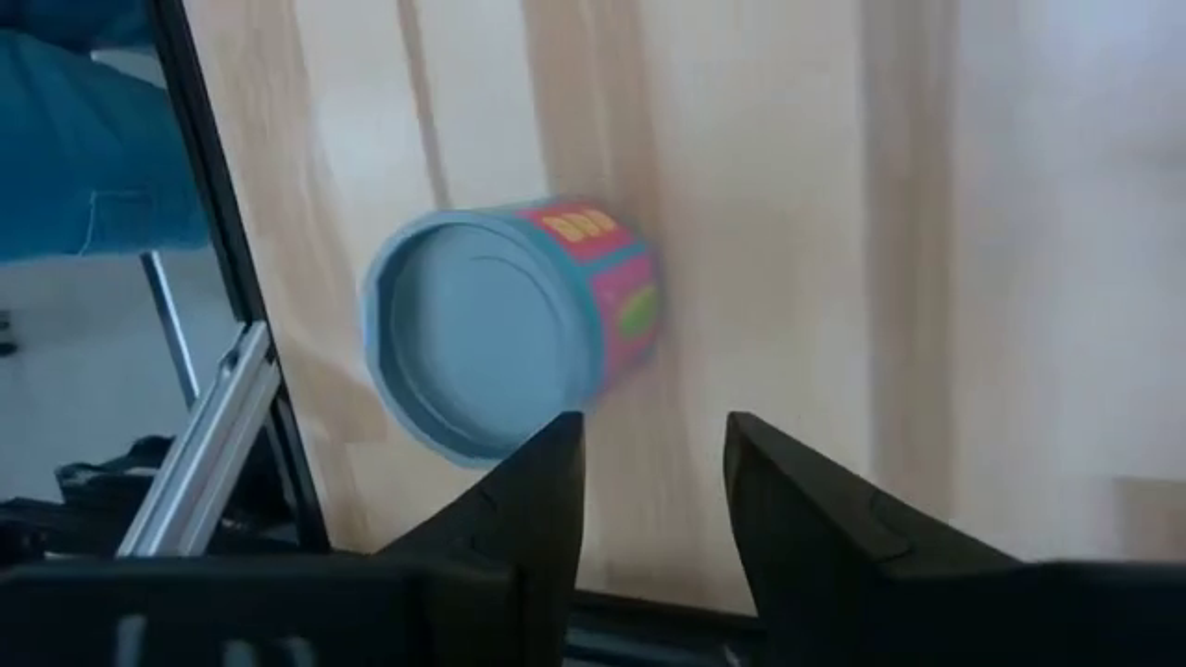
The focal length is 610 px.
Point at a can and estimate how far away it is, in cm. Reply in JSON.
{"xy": [512, 288], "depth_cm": 14.1}
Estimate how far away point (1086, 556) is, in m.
0.16
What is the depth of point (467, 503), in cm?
7.1
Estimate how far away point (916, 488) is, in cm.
16.9
